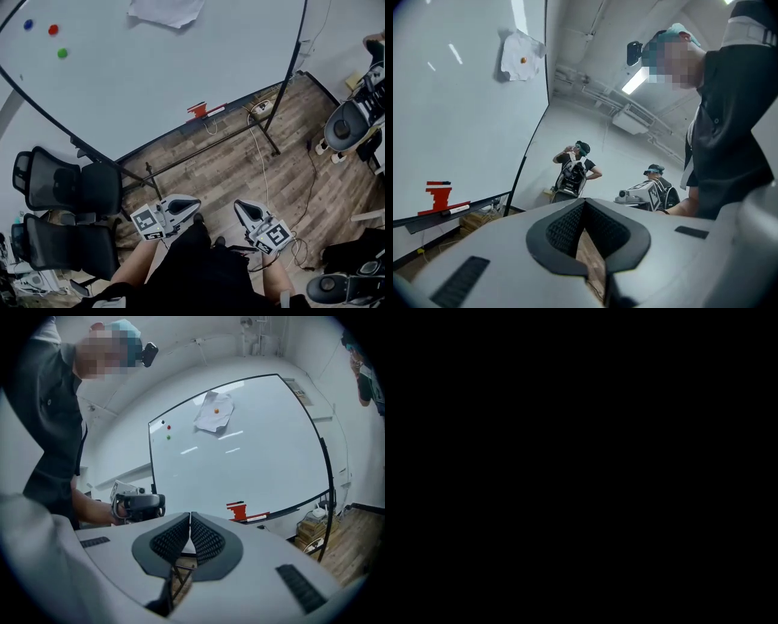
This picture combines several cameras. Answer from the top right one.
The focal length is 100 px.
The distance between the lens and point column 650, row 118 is 92.5 inches.
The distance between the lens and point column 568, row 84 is 83.3 inches.
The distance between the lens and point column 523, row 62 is 12.6 inches.
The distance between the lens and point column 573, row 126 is 101.7 inches.
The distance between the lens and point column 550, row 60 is 52.3 inches.
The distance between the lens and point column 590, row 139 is 105.7 inches.
